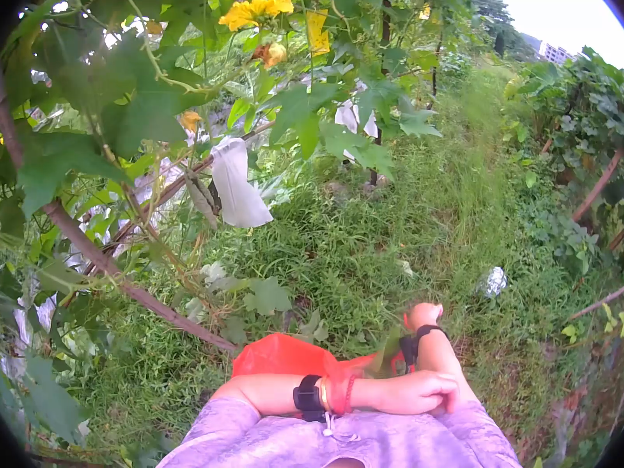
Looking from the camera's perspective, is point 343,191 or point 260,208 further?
point 343,191

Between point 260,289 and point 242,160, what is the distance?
1.636 feet

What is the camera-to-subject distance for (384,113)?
2.094ft

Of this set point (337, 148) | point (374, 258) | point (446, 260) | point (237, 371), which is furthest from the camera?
point (446, 260)

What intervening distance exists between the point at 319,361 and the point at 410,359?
25.8cm

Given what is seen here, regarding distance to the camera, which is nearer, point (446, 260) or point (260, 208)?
point (260, 208)

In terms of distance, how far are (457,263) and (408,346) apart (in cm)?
121.2

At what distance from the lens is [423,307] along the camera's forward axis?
55.6cm

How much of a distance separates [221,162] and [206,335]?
55.6 centimetres

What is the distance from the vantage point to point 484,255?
1402 millimetres

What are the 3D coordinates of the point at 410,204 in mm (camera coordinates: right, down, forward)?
(742, -216, 1692)

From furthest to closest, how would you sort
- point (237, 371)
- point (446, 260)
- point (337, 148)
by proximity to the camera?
point (446, 260)
point (337, 148)
point (237, 371)

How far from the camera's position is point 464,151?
7.329 ft

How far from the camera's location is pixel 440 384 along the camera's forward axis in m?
0.218

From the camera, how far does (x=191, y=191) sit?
491mm

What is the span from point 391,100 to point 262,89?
0.398 m

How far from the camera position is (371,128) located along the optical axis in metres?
1.035

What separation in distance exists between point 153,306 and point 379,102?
32.12 inches

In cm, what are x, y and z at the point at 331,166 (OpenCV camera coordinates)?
(13.8, -47.6, 166.4)

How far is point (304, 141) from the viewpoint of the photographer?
582 mm

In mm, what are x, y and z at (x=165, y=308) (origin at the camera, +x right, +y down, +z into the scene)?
(-388, 198, 531)

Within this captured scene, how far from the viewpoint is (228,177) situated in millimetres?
596
